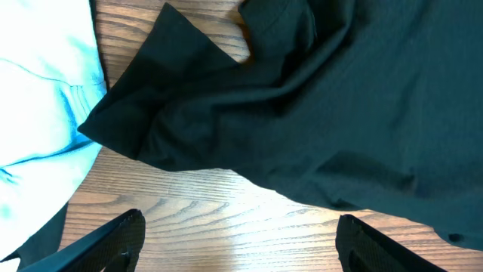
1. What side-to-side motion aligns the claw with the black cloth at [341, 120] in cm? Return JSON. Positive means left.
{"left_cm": -8.2}
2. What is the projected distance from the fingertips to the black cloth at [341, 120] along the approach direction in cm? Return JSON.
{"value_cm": 11.7}
